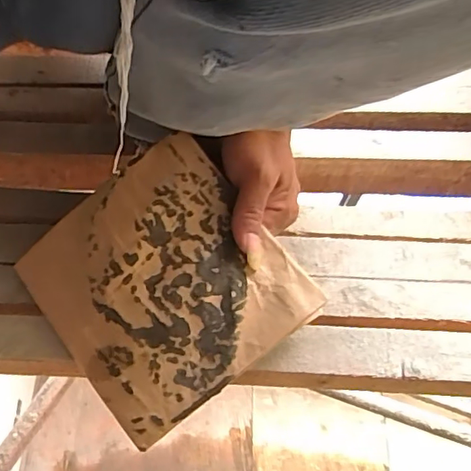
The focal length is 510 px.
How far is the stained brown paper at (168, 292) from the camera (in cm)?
37.1
